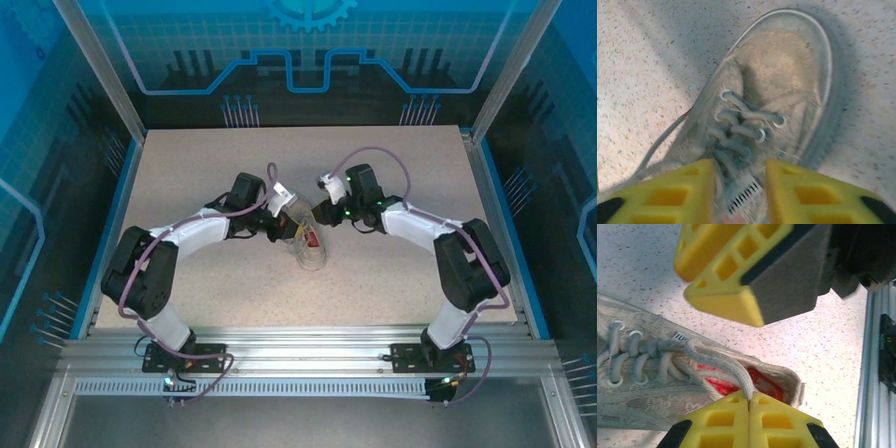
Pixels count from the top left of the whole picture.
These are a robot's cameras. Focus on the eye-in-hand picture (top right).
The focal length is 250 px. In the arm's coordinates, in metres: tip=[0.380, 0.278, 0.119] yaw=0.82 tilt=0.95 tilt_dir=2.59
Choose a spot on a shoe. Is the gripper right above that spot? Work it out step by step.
Shoe: pixel (786, 65)
Where the gripper would land: (776, 187)
Offset right in the image ≈ 0.018 m
Offset up in the image ≈ 0.077 m
Image right, in the arm's axes = (cos(yaw), sin(yaw)) = (cos(0.82), sin(0.82)) = (0.682, 0.731)
Image up, in the arm's axes = (-sin(yaw), cos(yaw)) = (-0.731, 0.682)
Move = offset right × image right + offset up × image up = 0.018 × (0.682, 0.731) + 0.077 × (-0.731, 0.682) = (-0.044, 0.066) m
Goal = tip + move = (0.380, 0.278) + (-0.044, 0.066) = (0.336, 0.344) m
Distance to move = √((-0.044)² + 0.066²) = 0.079 m
Lined up (within 0.02 m)? 0.079 ≥ 0.02, so no
